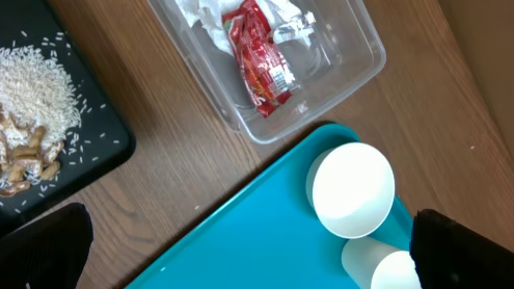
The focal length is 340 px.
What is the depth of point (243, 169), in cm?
43.6
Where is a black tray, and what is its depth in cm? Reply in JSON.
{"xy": [96, 138], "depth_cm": 38.2}
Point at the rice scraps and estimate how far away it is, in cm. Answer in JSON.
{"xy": [18, 86], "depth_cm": 35.4}
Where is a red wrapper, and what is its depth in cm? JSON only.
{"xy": [260, 60], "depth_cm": 40.4}
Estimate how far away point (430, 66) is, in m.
0.527
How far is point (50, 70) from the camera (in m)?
0.368
